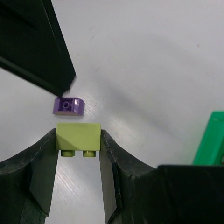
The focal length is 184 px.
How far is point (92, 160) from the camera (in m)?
0.341
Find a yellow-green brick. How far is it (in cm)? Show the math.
Pixel: (78, 136)
Edge pixels: (77, 123), (77, 150)
Apparent size = 150 - 123 = 27 px
Actual size: about 1.9 cm
Depth = focal length * actual size / apparent size = 184 * 1.9 / 27 = 12.9 cm
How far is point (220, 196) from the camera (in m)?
0.030
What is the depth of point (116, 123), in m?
0.354
